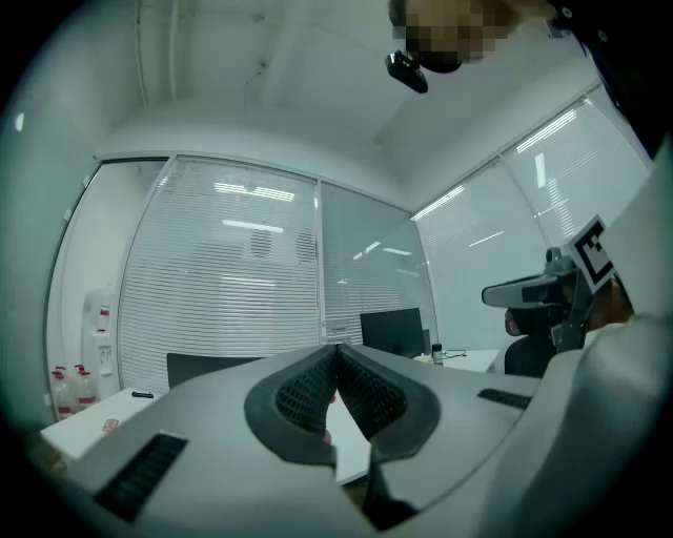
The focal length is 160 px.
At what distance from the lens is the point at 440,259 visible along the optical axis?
1.581 metres

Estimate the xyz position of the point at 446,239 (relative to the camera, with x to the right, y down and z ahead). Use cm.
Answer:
(121.0, -31.4, 153.3)

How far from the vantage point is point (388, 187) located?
1.866 metres

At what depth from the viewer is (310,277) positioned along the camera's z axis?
1.098m

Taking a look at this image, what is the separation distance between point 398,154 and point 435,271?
1.936m

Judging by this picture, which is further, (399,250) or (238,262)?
(399,250)

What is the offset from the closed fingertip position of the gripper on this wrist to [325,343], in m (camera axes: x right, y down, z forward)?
(-0.079, 0.440, 0.863)

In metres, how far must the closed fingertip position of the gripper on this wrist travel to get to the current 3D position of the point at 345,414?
0.803

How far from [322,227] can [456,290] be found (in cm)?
146.4

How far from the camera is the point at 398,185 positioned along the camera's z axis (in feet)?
6.532

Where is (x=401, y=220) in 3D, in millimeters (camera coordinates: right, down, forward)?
(765, -561, 1758)

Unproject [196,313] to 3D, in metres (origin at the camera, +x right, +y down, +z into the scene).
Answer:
(-0.808, 0.267, 0.721)

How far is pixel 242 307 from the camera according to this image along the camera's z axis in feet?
2.802

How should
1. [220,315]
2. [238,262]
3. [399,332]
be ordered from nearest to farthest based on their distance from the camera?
[220,315] → [238,262] → [399,332]

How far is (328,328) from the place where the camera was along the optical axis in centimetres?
103.1

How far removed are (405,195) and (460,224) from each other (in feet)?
2.821

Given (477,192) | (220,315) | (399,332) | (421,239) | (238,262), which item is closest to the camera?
(220,315)

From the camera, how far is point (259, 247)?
100.7cm

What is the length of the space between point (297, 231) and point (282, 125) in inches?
58.07

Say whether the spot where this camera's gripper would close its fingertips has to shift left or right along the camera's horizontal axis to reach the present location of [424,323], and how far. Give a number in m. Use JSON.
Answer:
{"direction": "right", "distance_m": 0.875}

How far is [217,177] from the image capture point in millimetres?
1002

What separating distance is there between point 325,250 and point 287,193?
58.7 centimetres

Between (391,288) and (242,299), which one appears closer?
(242,299)

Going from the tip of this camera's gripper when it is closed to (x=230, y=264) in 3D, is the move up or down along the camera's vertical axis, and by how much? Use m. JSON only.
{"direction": "up", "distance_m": 0.074}

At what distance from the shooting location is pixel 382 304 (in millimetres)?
1282

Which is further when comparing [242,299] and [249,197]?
[249,197]

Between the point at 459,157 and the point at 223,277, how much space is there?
2583 millimetres
